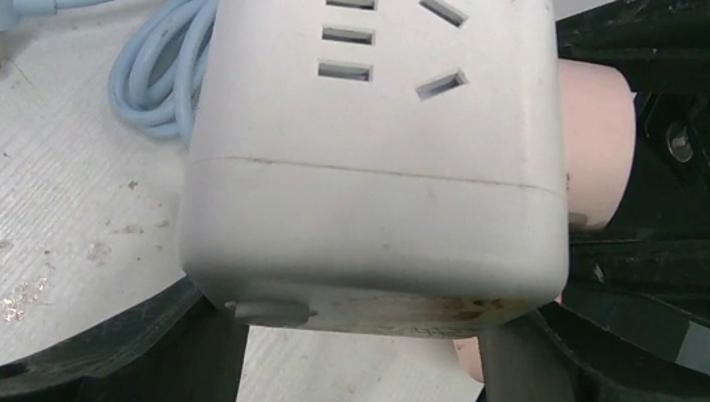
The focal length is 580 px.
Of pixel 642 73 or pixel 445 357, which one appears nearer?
pixel 642 73

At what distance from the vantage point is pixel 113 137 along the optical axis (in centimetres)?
26.8

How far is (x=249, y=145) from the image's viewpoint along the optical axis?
80mm

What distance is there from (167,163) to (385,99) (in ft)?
0.706

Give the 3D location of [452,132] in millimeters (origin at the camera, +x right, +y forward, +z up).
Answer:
(14, 82, 10)

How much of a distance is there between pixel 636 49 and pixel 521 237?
5.7 cm

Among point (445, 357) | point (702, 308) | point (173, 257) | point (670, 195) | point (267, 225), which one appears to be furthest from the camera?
point (670, 195)

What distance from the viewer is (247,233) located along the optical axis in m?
0.076

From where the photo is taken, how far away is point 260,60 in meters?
0.084

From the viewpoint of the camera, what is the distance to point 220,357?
0.123 m

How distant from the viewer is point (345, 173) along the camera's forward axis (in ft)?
0.260

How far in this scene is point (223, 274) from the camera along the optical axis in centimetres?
7.8

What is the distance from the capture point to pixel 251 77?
0.273 ft

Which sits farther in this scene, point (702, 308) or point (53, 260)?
point (53, 260)

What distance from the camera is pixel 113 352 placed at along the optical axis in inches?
3.39

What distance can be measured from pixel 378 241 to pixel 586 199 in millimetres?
45

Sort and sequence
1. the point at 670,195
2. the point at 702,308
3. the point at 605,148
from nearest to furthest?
the point at 605,148 < the point at 702,308 < the point at 670,195

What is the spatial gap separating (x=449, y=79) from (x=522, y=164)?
0.056 ft

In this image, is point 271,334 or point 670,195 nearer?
point 271,334

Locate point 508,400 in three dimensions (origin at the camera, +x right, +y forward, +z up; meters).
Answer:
(0.029, 0.108, -0.038)

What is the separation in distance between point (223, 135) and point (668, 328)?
1.376ft

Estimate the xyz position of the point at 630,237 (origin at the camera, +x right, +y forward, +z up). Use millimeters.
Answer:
(52, 106, -7)

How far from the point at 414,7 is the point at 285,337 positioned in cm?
23.1
